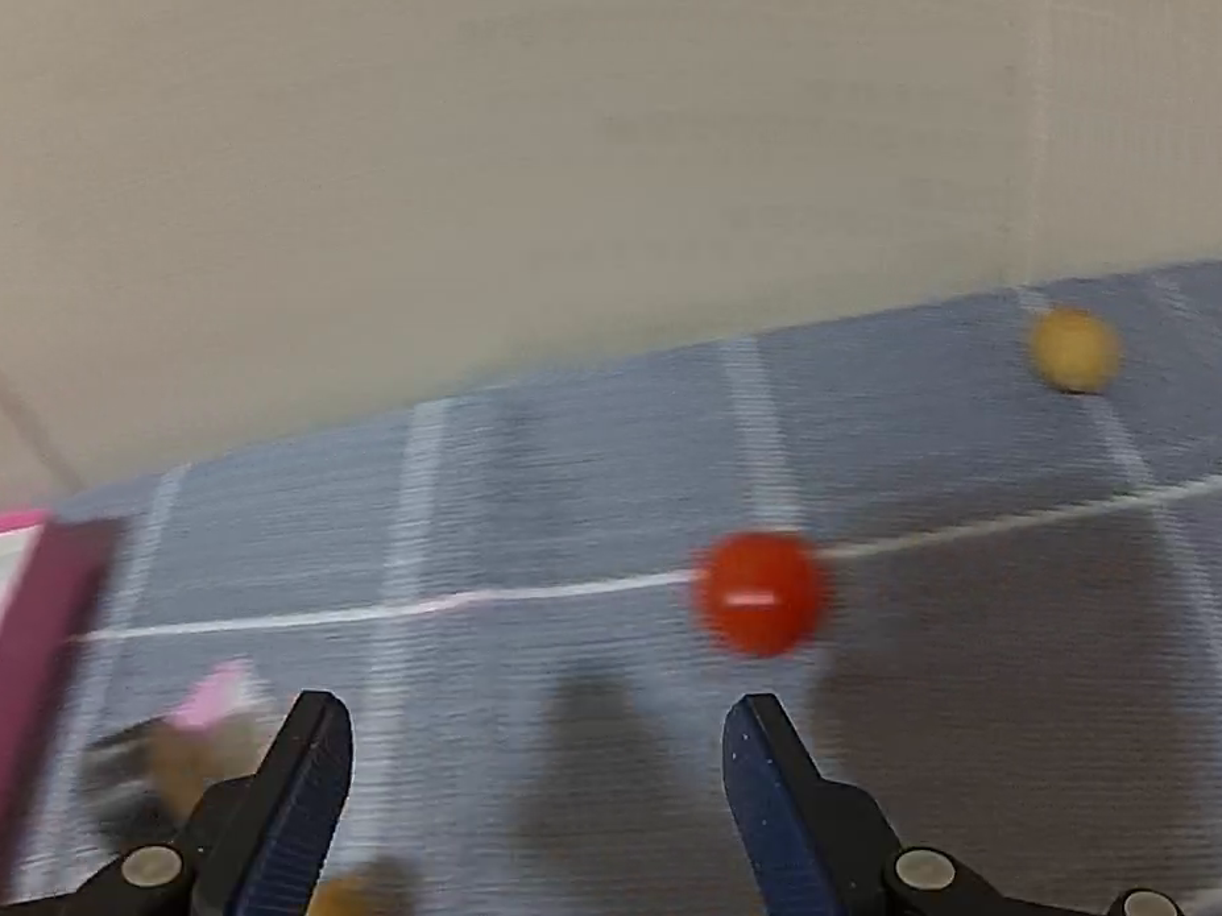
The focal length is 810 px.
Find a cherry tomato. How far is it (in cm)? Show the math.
Position in the image: (756, 584)
Endpoints: (695, 593), (824, 593)
Span in pixels = 824 - 695 = 129 px
Real span ≈ 2.8 cm
Distance from the camera = focal length × real span / span in pixels = 810 × 2.8 / 129 = 17.6 cm
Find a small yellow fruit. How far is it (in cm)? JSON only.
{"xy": [1071, 345], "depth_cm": 19.0}
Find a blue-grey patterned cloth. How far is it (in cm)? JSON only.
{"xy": [1115, 649], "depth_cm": 14.9}
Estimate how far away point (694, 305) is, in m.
0.253
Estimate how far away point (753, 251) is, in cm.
23.9
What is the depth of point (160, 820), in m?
0.162
